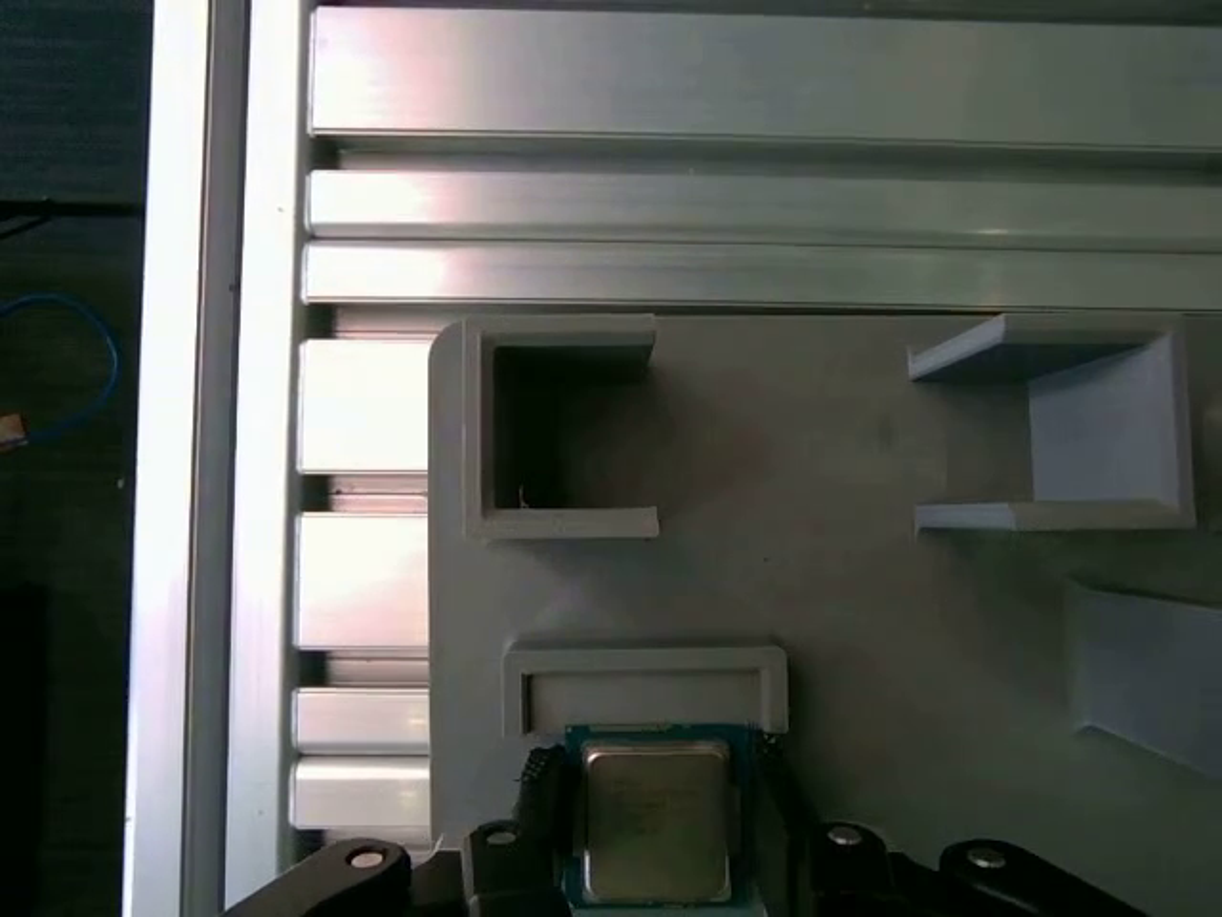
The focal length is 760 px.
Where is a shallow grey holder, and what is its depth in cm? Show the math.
Pixel: (1104, 383)
Edges: (1049, 313), (1053, 529)
Size in pixels = √((1053 − 1049)² + (529 − 313)²) = 216 px
Physical size ≈ 3.8 cm
Distance from the camera = focal length × physical size / size in pixels = 760 × 3.8 / 216 = 13.4 cm
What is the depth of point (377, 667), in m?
0.17
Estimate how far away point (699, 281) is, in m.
0.18
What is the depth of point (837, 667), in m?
0.17
